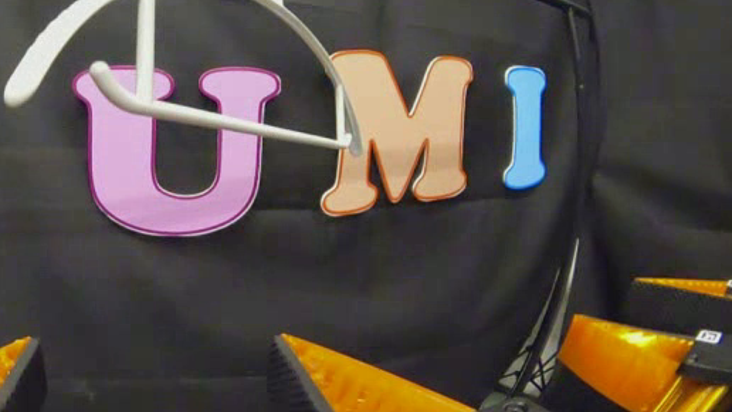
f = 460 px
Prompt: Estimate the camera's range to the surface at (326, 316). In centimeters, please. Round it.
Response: 78

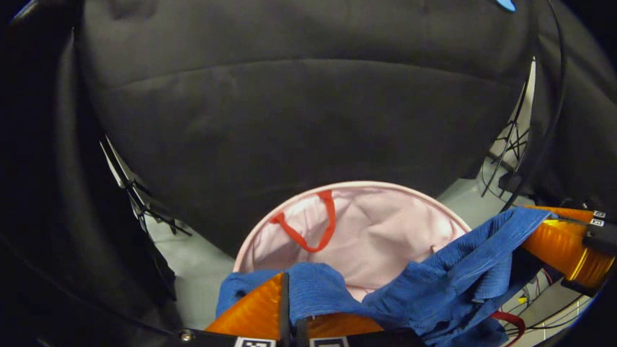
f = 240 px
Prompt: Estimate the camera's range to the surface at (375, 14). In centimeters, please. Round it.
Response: 36

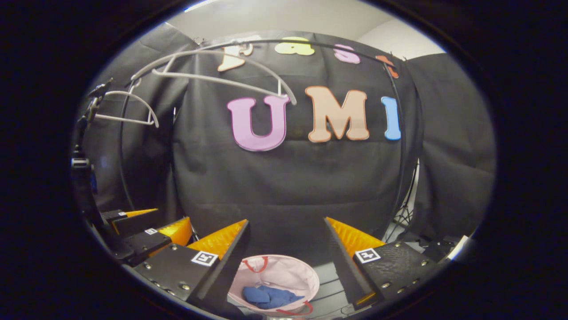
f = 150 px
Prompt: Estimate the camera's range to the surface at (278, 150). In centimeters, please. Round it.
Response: 63

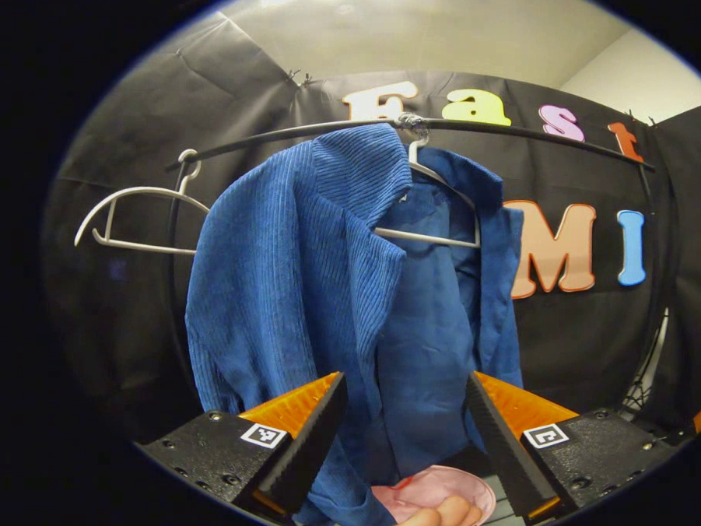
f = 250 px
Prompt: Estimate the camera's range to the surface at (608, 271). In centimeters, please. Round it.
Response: 43

